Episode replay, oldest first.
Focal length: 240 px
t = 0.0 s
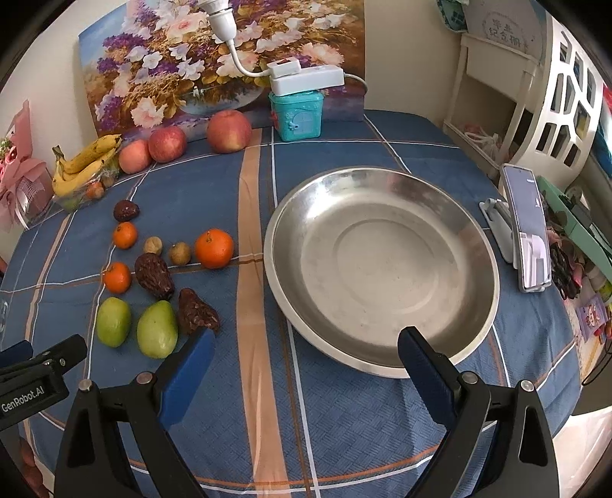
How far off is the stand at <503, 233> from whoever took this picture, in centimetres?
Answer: Depth: 23.5 centimeters.
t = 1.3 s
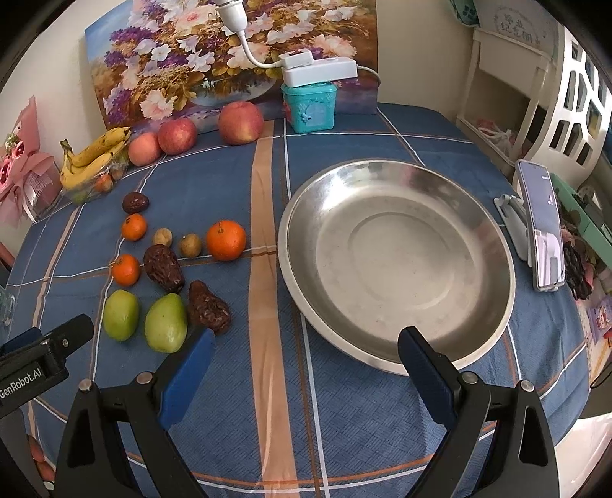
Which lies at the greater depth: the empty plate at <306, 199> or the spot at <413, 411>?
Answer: The empty plate at <306, 199> is more distant.
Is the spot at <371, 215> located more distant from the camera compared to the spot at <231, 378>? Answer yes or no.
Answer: yes
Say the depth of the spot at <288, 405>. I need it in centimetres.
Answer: That's 14.9 centimeters.
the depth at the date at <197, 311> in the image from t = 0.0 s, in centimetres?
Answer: Depth: 17.0 centimeters.
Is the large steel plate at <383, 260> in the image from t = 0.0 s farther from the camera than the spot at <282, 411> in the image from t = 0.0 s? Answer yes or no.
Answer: yes
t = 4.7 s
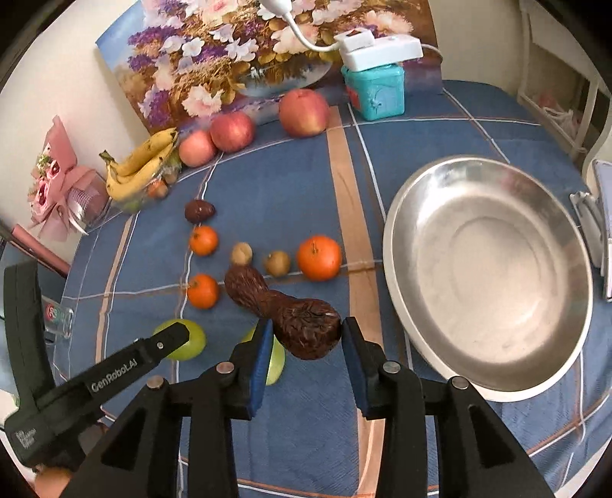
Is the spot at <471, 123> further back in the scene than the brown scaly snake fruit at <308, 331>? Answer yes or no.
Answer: yes
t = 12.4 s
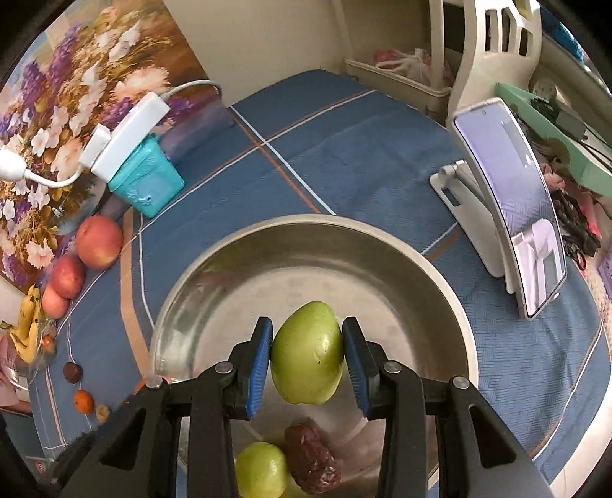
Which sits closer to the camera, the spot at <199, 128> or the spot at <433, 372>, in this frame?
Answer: The spot at <433, 372> is closest.
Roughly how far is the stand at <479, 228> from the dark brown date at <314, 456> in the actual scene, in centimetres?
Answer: It's about 20.8 centimeters.
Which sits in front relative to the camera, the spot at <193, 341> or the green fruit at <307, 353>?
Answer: The closer one is the green fruit at <307, 353>.
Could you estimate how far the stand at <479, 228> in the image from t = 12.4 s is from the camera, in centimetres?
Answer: It's about 15.4 centimeters away.
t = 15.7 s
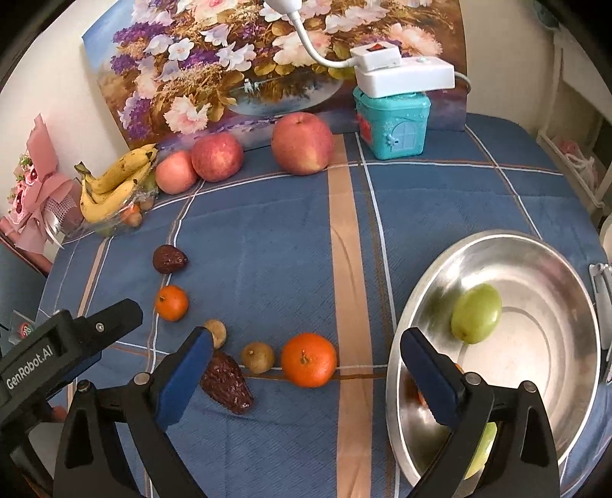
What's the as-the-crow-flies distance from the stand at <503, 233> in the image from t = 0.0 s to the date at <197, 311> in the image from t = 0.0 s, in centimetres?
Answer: 37.1 centimeters or so.
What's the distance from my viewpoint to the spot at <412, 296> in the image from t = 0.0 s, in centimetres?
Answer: Approximately 20.0 centimeters.
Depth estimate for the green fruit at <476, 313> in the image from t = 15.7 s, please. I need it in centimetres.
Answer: Roughly 12.5 centimeters from the viewpoint.
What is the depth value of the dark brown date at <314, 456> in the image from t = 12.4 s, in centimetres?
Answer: Somewhere near 10.7 centimeters.
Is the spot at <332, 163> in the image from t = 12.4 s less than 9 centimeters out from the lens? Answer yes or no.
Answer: no
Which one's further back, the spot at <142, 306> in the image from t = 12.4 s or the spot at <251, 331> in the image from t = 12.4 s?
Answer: The spot at <142, 306> in the image from t = 12.4 s is further away.
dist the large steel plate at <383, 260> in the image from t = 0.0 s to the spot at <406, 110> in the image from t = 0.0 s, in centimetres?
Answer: My estimate is 46.9 centimeters.
